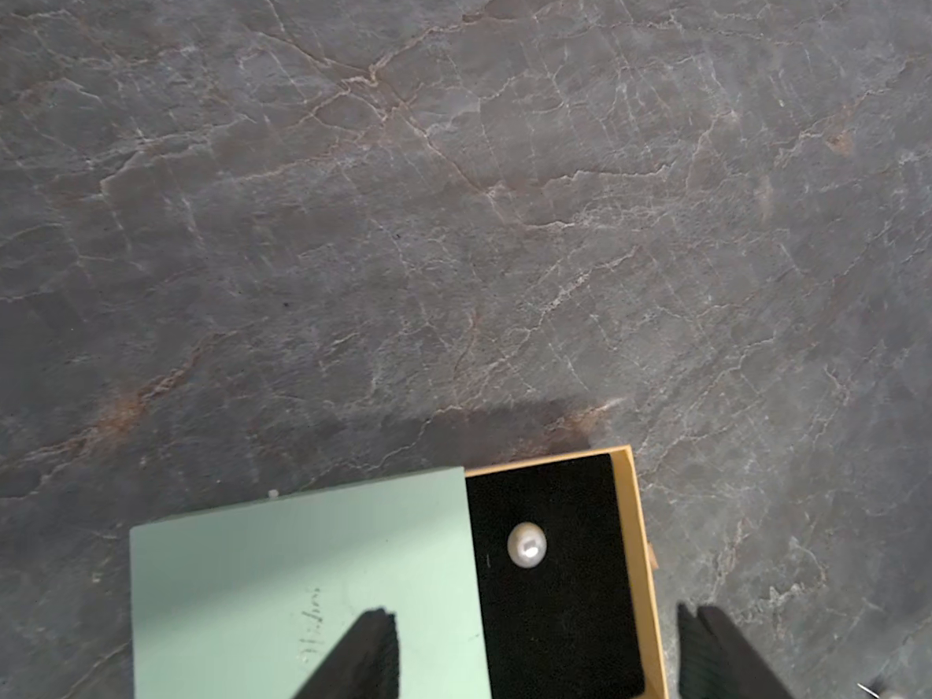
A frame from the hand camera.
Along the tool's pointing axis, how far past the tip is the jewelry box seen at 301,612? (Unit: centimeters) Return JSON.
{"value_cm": 3.9}
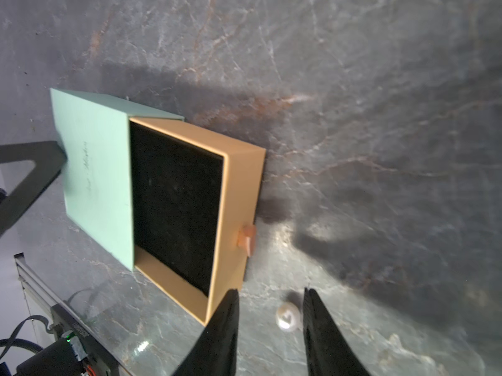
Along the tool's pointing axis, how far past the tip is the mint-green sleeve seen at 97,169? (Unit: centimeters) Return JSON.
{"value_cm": 5.3}
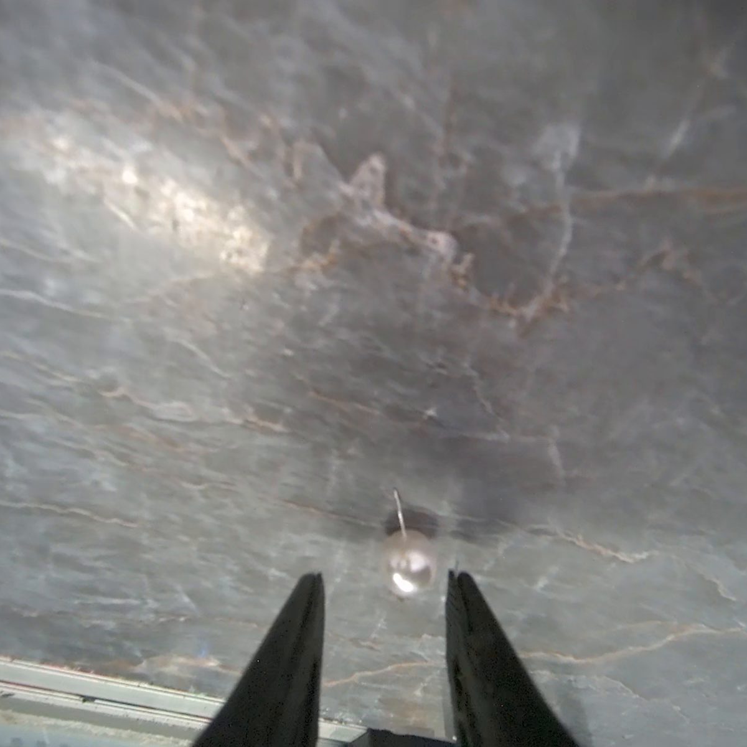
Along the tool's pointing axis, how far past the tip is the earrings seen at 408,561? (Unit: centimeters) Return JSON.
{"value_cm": 1.0}
